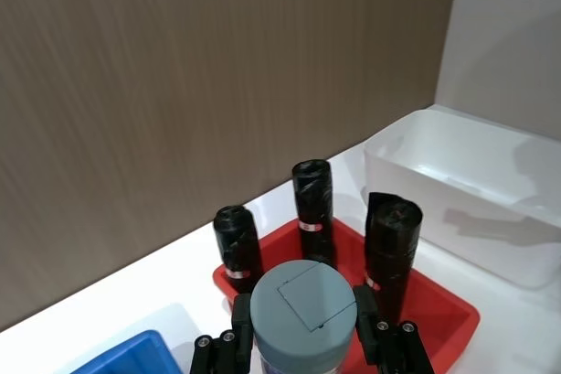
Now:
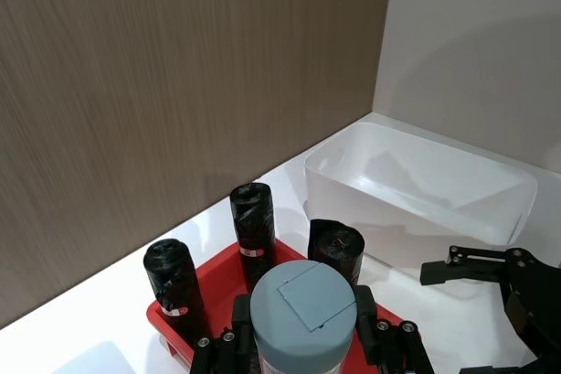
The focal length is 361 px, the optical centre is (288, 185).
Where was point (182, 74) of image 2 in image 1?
[249, 61]
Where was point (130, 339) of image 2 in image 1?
[197, 302]
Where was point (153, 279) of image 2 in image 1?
[220, 240]
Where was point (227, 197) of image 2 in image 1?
[288, 180]
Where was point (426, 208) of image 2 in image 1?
[490, 197]
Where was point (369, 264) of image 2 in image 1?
[427, 250]
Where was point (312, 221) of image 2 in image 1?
[371, 196]
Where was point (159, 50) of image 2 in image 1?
[230, 39]
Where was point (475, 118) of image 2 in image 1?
[550, 107]
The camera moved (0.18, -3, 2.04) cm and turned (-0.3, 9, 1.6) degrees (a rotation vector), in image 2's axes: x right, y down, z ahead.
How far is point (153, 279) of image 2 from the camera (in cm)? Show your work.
Same point in image 1: (220, 240)
Lens distortion: small
Without the rotation = (220, 240) rotated by (0.3, -9, -1.6) degrees = (161, 243)
Shift in y = 243 - 279 = -36 px
Pixels from centre = 243 - 185 = 58 px
Depth = (focal length × move down - pixels from centre × move ahead) / shift = (361 × (-3) - 58 × 2.04) / (-36) = (-1083 - 118.32) / (-36) = -1201.32 / (-36) = 33.4 cm
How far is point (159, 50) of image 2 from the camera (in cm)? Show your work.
Same point in image 1: (230, 39)
Lens distortion: small
Without the rotation = (230, 39) rotated by (0.3, -9, -1.6) degrees = (165, 33)
Shift in y = 33 - 50 = -17 px
Pixels from centre = 33 - 185 = -152 px
Depth = (focal length × move down - pixels from centre × move ahead) / shift = (361 × (-3) - (-152) × 2.04) / (-17) = (-1083 - (-310.08)) / (-17) = -772.92 / (-17) = 45.5 cm
